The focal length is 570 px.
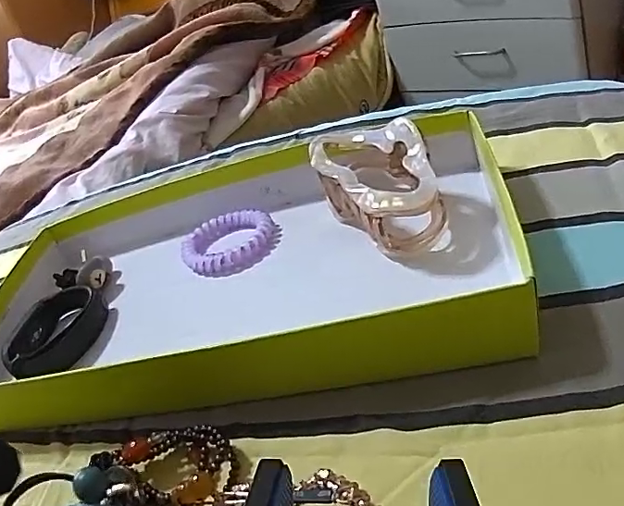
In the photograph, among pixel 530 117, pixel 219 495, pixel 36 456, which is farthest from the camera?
pixel 530 117

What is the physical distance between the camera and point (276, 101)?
3.108ft

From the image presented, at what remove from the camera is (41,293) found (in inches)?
13.12

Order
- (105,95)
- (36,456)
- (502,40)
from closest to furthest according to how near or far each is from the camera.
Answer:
(36,456) < (502,40) < (105,95)

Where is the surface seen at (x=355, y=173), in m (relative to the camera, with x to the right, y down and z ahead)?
(0.020, -0.038, 0.272)

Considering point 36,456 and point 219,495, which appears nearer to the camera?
point 219,495

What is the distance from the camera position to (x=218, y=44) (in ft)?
3.143

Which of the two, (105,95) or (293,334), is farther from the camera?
(105,95)

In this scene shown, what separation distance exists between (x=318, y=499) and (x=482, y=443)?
0.053 meters

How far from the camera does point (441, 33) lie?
3.196ft

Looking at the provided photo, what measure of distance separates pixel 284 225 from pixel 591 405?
0.620 ft

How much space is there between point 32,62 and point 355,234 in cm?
204.1

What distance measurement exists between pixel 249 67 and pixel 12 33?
1.528 meters

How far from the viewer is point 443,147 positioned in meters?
0.295

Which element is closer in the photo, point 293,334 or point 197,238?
point 293,334

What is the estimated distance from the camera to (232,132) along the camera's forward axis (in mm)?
894

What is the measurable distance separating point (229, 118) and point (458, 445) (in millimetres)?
804

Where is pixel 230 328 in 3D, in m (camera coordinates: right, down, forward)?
(-0.036, 0.033, 0.246)

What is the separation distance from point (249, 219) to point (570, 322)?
18.1cm

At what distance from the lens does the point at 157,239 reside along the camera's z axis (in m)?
0.342

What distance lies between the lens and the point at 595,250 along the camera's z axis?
0.216m

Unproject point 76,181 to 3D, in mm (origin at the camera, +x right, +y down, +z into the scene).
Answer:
(-310, -101, 706)

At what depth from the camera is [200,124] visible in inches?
32.88
